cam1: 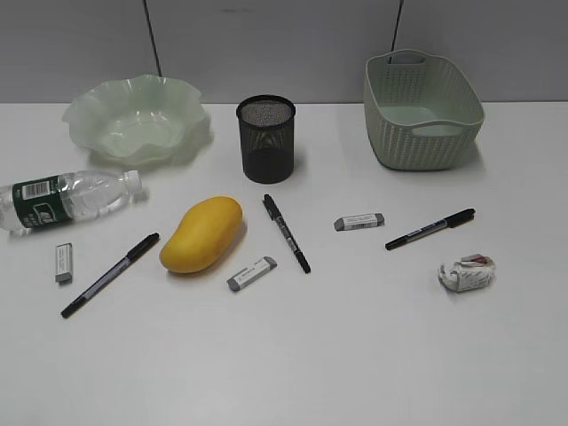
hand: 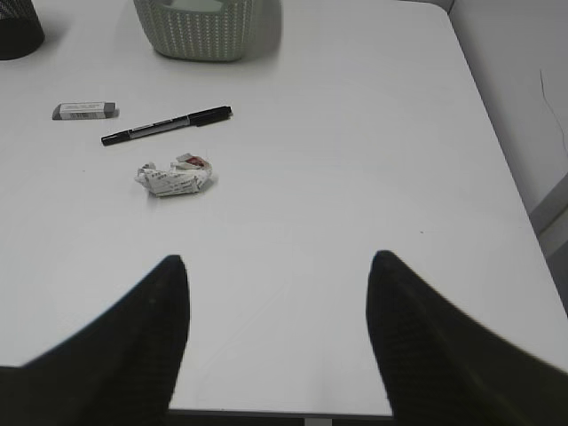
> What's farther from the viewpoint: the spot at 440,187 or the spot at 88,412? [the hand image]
the spot at 440,187
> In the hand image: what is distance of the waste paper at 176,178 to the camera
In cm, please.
40 centimetres, roughly.
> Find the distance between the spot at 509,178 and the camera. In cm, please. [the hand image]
About 47 centimetres.
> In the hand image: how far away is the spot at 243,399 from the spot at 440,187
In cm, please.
28 centimetres
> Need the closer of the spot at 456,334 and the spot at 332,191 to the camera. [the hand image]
The spot at 456,334 is closest.
